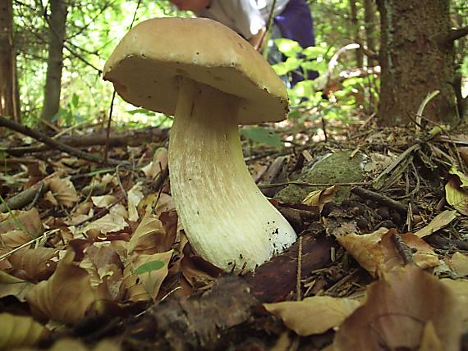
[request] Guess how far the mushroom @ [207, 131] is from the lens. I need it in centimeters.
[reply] 34.3
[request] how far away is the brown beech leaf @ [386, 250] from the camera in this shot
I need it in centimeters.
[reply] 28.4
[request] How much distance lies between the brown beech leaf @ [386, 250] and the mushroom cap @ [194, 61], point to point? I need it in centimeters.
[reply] 15.1
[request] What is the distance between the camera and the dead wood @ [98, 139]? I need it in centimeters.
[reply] 66.4
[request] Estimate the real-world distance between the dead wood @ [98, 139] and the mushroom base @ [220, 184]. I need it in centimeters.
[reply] 36.9
